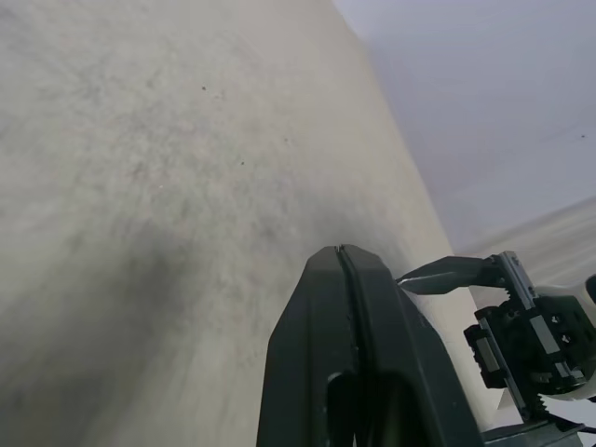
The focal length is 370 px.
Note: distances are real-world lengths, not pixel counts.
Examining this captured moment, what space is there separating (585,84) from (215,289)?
102.2 centimetres

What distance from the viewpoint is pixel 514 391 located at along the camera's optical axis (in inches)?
7.45

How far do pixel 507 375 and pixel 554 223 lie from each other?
0.902 m

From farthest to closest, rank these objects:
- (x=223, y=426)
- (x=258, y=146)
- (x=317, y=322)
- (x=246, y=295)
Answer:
(x=258, y=146)
(x=246, y=295)
(x=223, y=426)
(x=317, y=322)

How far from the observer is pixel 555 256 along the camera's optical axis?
3.089ft

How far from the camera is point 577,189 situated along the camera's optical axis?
2.860 ft

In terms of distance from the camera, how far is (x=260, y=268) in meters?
0.122

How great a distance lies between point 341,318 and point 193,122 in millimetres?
87

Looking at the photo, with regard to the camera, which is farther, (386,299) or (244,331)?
(244,331)

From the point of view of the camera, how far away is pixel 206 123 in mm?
128

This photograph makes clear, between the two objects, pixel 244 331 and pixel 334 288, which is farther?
pixel 244 331

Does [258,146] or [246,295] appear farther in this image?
[258,146]

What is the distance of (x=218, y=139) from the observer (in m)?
0.131

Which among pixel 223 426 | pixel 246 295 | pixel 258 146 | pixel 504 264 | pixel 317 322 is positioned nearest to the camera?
pixel 317 322

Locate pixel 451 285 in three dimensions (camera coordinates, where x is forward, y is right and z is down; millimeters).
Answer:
(185, 77, 30)

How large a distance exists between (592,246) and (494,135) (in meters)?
0.365

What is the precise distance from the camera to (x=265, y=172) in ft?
0.496

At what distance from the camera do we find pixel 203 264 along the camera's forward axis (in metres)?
0.102

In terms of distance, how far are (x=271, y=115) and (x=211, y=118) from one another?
51mm

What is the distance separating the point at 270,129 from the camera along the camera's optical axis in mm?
170

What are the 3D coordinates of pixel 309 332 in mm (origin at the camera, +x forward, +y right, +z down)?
(63, 2, 18)

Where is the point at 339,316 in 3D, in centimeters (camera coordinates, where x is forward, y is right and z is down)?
(6.6, 0.7, 1.6)

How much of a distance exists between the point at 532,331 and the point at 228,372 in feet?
0.552
